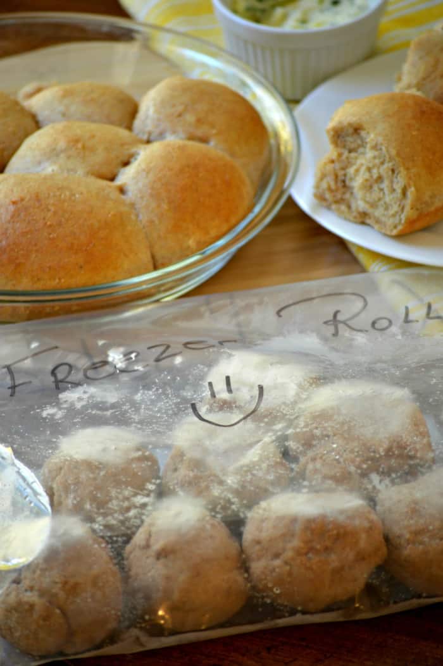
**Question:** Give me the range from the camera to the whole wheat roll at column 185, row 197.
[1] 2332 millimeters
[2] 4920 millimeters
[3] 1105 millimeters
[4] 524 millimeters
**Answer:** [4] 524 millimeters

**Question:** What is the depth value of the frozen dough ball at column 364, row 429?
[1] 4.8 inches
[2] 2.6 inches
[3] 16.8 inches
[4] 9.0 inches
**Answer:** [3] 16.8 inches

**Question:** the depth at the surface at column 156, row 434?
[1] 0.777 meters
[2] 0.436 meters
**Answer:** [2] 0.436 meters

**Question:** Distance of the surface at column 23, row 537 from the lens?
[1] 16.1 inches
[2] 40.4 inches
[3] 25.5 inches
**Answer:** [1] 16.1 inches

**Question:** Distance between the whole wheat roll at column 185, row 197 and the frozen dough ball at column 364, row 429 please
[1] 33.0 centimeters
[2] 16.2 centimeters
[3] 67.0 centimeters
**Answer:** [2] 16.2 centimeters

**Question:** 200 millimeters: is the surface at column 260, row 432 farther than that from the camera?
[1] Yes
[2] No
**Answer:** [1] Yes

